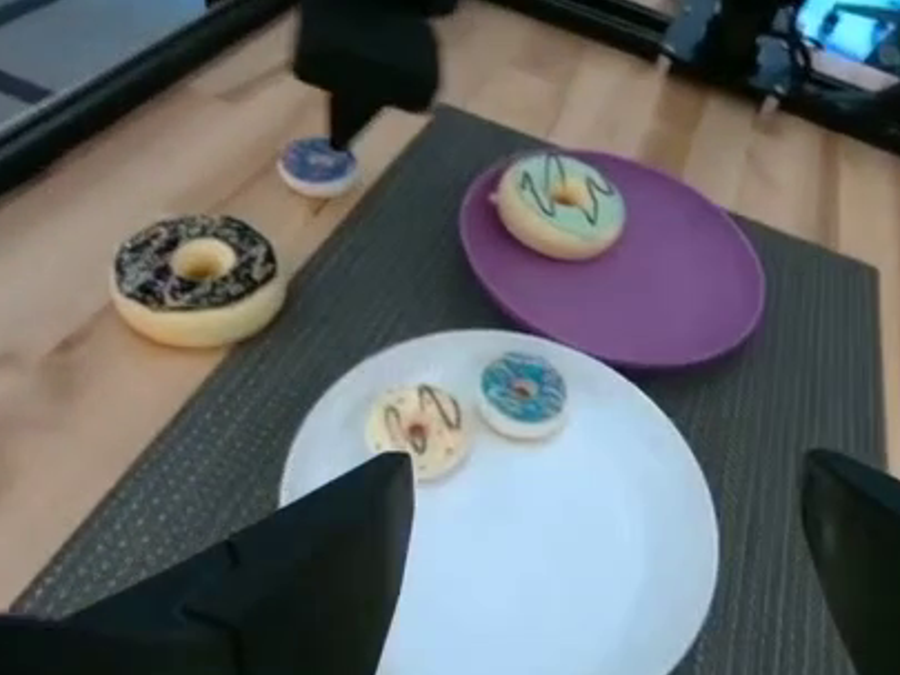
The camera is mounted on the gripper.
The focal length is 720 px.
Is the gripper on the left-hand side of the blue donut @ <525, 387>? Answer yes or no. no
Say right or left: which way should the purple plate @ <654, 307> move to be centred horizontally in this photo? left
